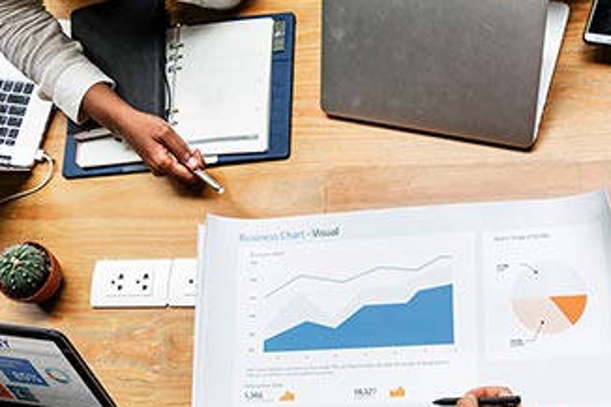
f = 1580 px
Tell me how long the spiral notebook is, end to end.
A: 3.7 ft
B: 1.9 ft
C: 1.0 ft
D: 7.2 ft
C

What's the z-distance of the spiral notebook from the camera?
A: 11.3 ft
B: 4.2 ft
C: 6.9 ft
C

